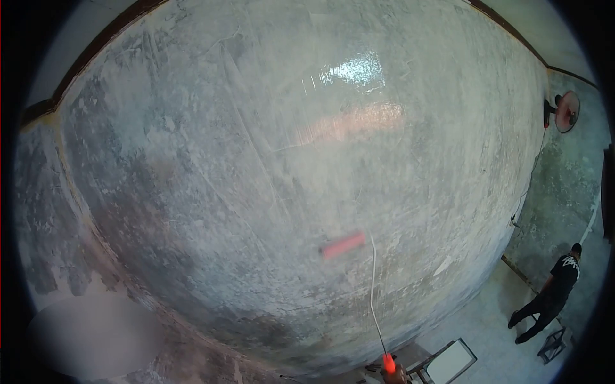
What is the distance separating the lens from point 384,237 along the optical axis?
0.505 metres

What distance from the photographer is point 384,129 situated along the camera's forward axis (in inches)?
14.48

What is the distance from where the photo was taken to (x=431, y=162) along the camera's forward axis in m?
0.436

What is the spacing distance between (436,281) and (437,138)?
0.762m

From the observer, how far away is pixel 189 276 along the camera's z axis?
0.394 metres

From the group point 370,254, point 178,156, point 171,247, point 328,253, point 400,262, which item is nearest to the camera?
point 178,156

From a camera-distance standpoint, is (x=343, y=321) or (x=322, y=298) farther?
(x=343, y=321)

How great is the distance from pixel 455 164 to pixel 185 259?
76.3 cm

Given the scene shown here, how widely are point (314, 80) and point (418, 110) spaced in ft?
0.789

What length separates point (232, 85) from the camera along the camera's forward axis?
0.872 feet

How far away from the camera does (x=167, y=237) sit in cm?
33.6

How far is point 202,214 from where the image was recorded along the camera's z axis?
1.123 feet

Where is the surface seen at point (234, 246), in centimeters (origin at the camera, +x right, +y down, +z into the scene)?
(-17.5, 11.4, 39.2)

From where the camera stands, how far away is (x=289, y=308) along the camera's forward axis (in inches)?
21.38

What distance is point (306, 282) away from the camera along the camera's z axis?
1.659ft

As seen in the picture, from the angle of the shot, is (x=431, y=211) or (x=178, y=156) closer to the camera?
(x=178, y=156)

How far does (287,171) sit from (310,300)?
41.9 cm

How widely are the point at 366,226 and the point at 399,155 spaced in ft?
0.612

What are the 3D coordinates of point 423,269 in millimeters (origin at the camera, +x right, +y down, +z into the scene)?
(441, 310, 673)

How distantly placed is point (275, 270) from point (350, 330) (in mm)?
612

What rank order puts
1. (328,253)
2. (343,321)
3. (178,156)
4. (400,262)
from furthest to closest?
(343,321) → (400,262) → (328,253) → (178,156)

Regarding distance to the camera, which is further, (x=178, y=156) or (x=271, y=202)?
(x=271, y=202)

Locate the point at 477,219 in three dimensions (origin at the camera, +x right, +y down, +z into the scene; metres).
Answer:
(0.733, 0.120, 0.665)
